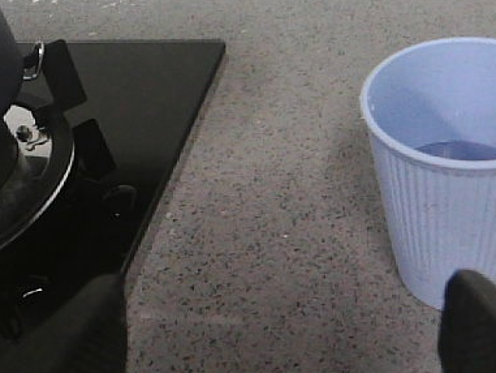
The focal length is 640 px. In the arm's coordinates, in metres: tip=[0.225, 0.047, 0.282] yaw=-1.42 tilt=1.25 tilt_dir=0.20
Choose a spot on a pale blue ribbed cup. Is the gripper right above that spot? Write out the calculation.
Pale blue ribbed cup: at (490, 107)
Spot straight below the gripper: below the picture
Gap right in the picture: about 0.078 m
Gap up in the picture: about 0.156 m
Picture right, in the arm's axes = (cos(yaw), sin(yaw)) = (cos(-1.42), sin(-1.42)) = (0.150, -0.989)
Picture up, in the arm's axes = (-sin(yaw), cos(yaw)) = (0.989, 0.150)
Move = gap right * picture right + gap up * picture up = 0.078 * (0.150, -0.989) + 0.156 * (0.989, 0.150) = (0.166, -0.054) m
Goal = tip + move = (0.225, 0.047) + (0.166, -0.054) = (0.391, -0.007) m
Distance to move = sqrt(0.166^2 + (-0.054)^2) = 0.175 m
Lined up (within 0.02 m)? 0.175 >= 0.02, so no
